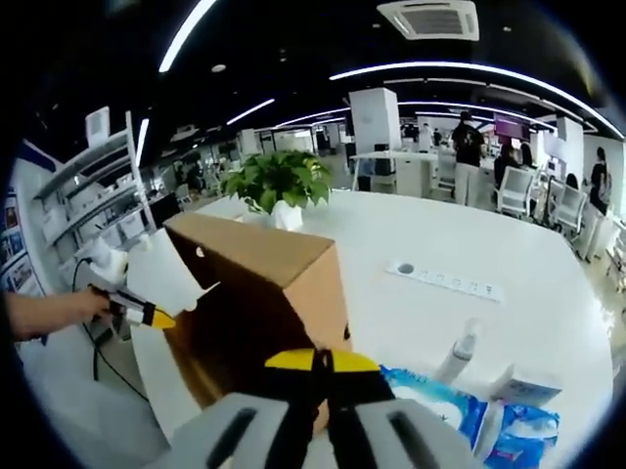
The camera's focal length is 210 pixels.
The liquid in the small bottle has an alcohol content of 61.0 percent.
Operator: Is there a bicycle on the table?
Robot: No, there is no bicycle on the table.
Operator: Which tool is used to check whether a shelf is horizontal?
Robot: A spirit level
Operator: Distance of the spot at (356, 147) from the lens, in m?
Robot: Around 5.1 metres.
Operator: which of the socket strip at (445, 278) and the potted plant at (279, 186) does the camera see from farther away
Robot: I think the potted plant.
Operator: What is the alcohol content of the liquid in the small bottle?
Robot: The liquid's alcohol content is 61.0 percent.
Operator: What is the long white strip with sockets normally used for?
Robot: Powering several electrical devices
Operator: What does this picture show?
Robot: A wide-angle view of a busy open-plan office, with grippers near a cardboard box on a white table.
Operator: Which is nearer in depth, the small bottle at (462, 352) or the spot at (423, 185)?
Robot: Going with the small bottle at (462, 352).
